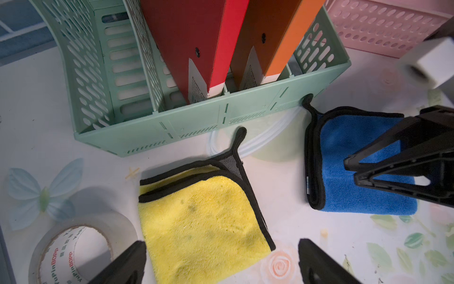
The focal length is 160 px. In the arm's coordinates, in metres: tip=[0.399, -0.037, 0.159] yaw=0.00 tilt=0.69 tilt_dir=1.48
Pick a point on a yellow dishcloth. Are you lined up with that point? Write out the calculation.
Yellow dishcloth: pixel (201, 221)
Going straight down, the gripper lands at: (216, 209)
Gap right in the picture ≈ -0.021 m
Gap up in the picture ≈ -0.014 m
Picture right, in the arm's axes = (cos(yaw), sin(yaw)) = (cos(0.00), sin(0.00)) = (1.000, 0.000)
Picture up, in the arm's axes = (-sin(yaw), cos(yaw)) = (0.000, 1.000)
Move = gap right · picture right + gap up · picture up = -0.021 · (1.000, 0.000) + (-0.014) · (0.000, 1.000) = (-0.021, -0.014) m
Goal = tip + move = (0.399, -0.037) + (-0.021, -0.014) = (0.378, -0.051) m
Length of the move = √((-0.021)² + (-0.014)²) = 0.025 m
Lined up (within 0.02 m)? 0.025 ≥ 0.02, so no
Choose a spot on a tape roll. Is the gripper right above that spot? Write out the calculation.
Tape roll: pixel (48, 248)
Going straight down, the gripper lands at: (216, 209)
Gap right in the picture ≈ -0.190 m
Gap up in the picture ≈ -0.034 m
Picture right, in the arm's axes = (cos(yaw), sin(yaw)) = (cos(0.00), sin(0.00)) = (1.000, 0.000)
Picture up, in the arm's axes = (-sin(yaw), cos(yaw)) = (0.000, 1.000)
Move = gap right · picture right + gap up · picture up = -0.190 · (1.000, 0.000) + (-0.034) · (0.000, 1.000) = (-0.190, -0.034) m
Goal = tip + move = (0.399, -0.037) + (-0.190, -0.034) = (0.209, -0.071) m
Length of the move = √((-0.190)² + (-0.034)²) = 0.193 m
Lined up (within 0.02 m)? 0.193 ≥ 0.02, so no
